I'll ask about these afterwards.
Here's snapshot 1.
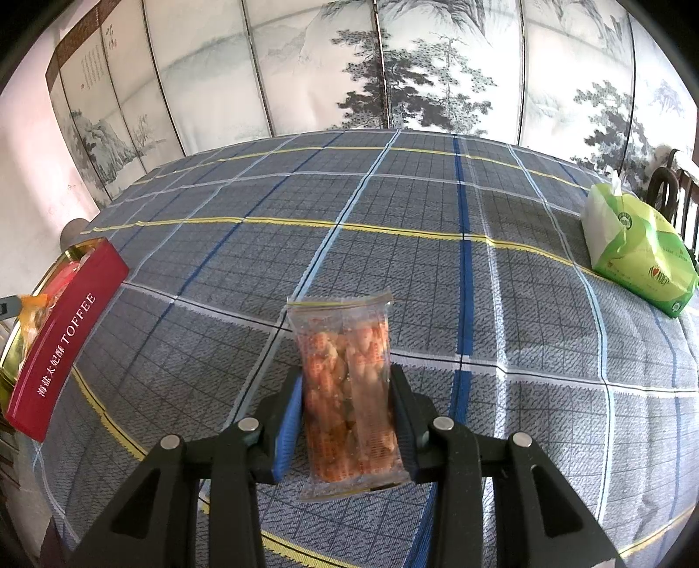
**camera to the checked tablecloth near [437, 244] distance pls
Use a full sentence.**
The distance from the camera to the checked tablecloth near [437, 244] is 7.4 inches.

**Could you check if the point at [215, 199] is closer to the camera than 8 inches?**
Nope

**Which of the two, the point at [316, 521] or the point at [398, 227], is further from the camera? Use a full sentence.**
In terms of distance to the camera, between the point at [316, 521] and the point at [398, 227] the larger belongs to the point at [398, 227].

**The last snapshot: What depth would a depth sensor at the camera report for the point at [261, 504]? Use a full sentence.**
Seen from the camera, the point at [261, 504] lies at a depth of 3.6 inches.

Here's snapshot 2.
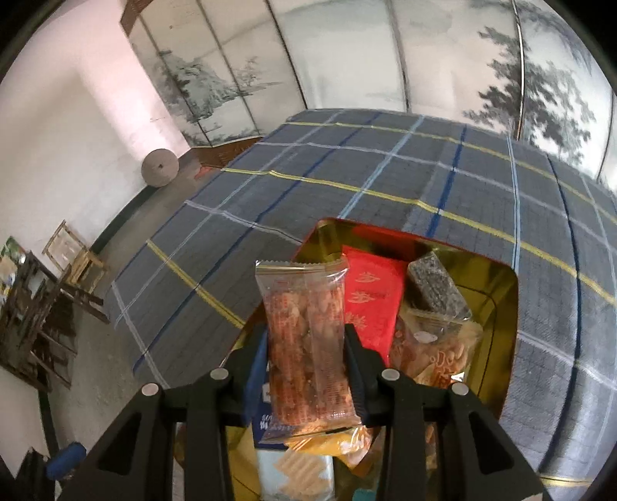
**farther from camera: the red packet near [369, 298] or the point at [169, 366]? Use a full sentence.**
Between the point at [169, 366] and the red packet near [369, 298], the one that lies farther from the camera is the point at [169, 366].

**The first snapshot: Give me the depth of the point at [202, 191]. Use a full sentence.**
The photo places the point at [202, 191] at a depth of 13.4 inches.

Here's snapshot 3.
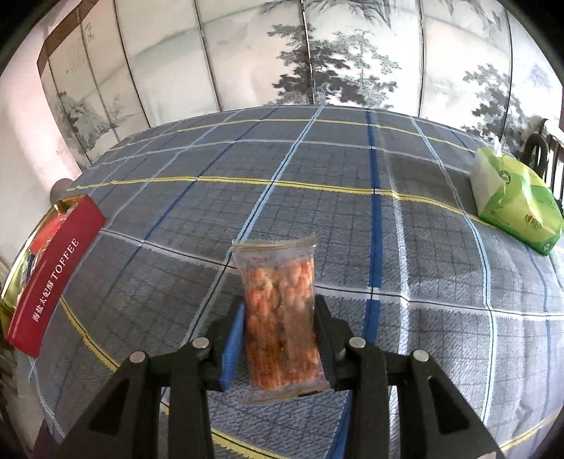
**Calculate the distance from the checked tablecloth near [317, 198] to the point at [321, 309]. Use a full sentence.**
The straight-line distance between the checked tablecloth near [317, 198] and the point at [321, 309] is 4.7 inches.

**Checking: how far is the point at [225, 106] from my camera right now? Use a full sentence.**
Relative to the camera, the point at [225, 106] sits at a depth of 36.8 inches.

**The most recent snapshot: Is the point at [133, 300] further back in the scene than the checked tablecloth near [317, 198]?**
Nope

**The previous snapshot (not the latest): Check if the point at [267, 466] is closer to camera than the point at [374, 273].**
Yep

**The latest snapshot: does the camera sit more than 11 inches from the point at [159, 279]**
Nope

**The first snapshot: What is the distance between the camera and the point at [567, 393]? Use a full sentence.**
Looking through the camera, the point at [567, 393] is about 3.9 inches away.

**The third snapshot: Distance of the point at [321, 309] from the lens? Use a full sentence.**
The point at [321, 309] appears at a camera distance of 4.0 inches.

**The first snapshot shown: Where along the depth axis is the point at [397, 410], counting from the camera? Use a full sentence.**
The distance from the camera to the point at [397, 410] is 3.6 inches.

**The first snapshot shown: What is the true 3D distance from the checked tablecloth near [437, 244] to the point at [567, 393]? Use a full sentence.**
The Euclidean distance from the checked tablecloth near [437, 244] to the point at [567, 393] measures 5.4 inches.

